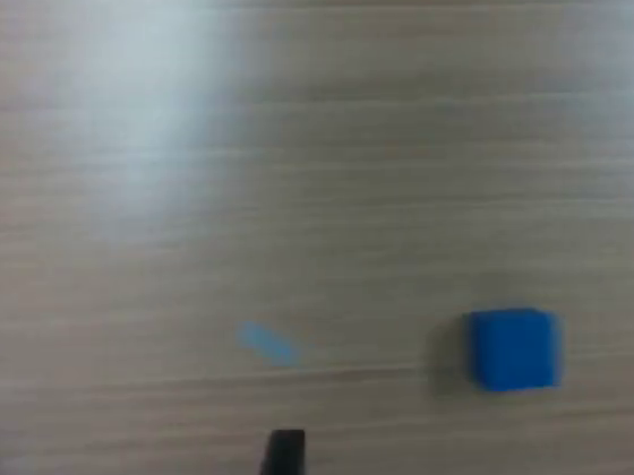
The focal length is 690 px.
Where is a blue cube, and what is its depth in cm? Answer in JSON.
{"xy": [514, 353], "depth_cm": 24.6}
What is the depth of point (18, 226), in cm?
26.2
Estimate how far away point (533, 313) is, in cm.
25.1
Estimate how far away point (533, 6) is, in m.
0.276
